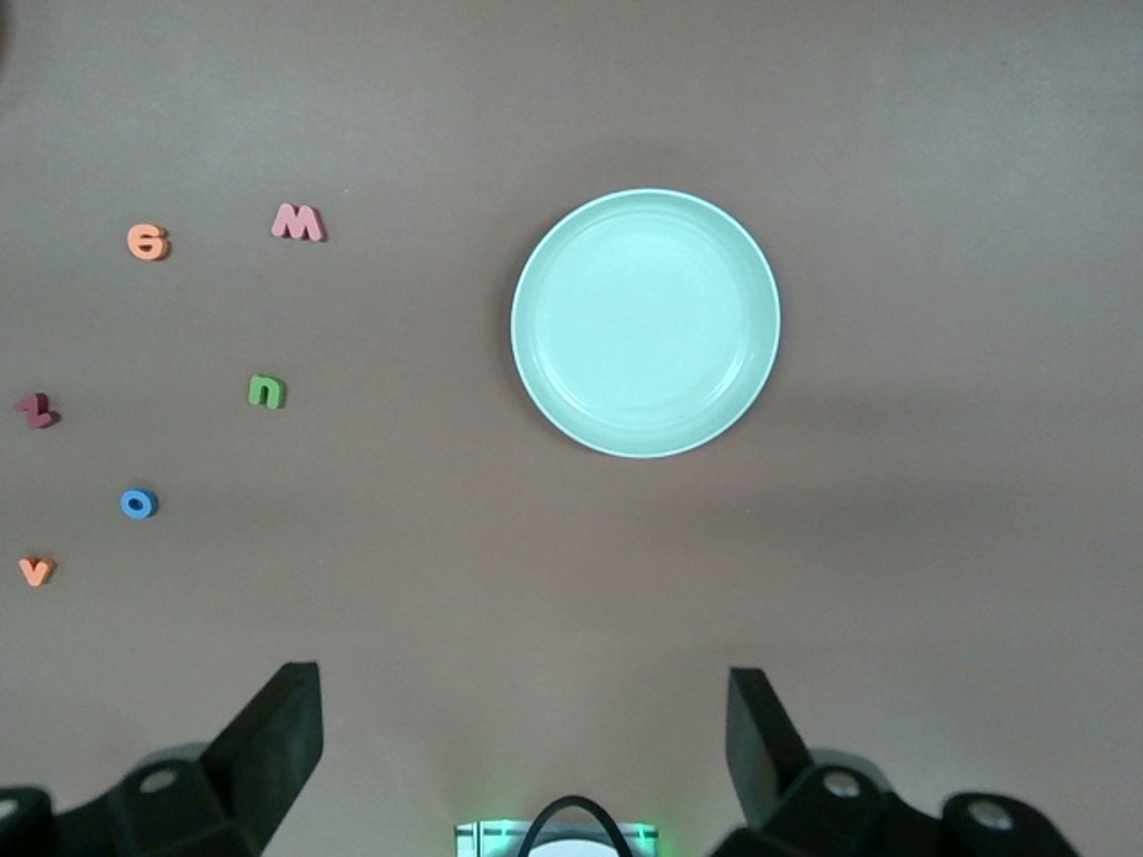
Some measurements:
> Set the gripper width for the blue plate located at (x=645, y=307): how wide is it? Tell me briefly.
About 197 millimetres across.
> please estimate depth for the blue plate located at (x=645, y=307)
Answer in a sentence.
The depth is 525 millimetres.
